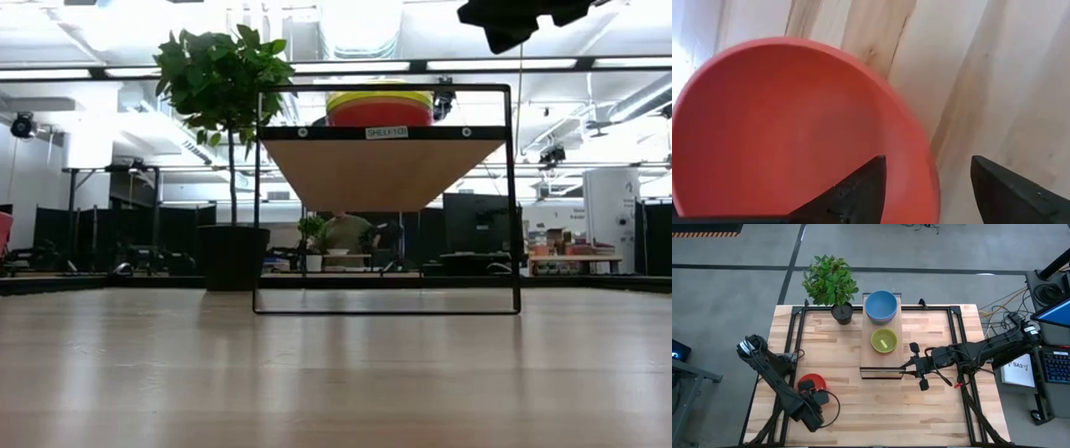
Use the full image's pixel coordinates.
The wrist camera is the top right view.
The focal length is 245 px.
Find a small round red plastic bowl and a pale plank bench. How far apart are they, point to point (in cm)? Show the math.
Small round red plastic bowl: pixel (792, 136), depth ≈ 18.4 cm
Pale plank bench: pixel (1025, 82), depth ≈ 16.3 cm
Offset across the image ≈ 17.0 cm
Depth offset = 18.4 - 16.3 = 2.1 cm
Distance = √(offset across the image² + depth offset²) = √(17.0² + 2.1²) = 17.1 cm
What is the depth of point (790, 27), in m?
0.178
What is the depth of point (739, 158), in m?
0.163
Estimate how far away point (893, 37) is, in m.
0.169
